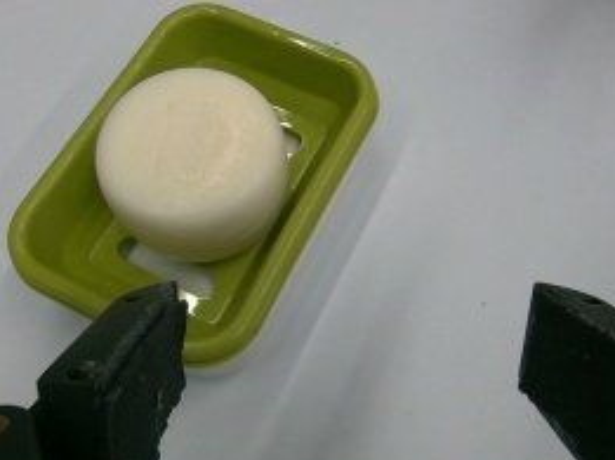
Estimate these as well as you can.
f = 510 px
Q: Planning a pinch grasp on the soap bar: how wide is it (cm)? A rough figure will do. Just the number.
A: 7
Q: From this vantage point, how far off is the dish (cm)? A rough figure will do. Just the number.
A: 18
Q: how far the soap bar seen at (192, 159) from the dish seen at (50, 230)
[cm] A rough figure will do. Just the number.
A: 6
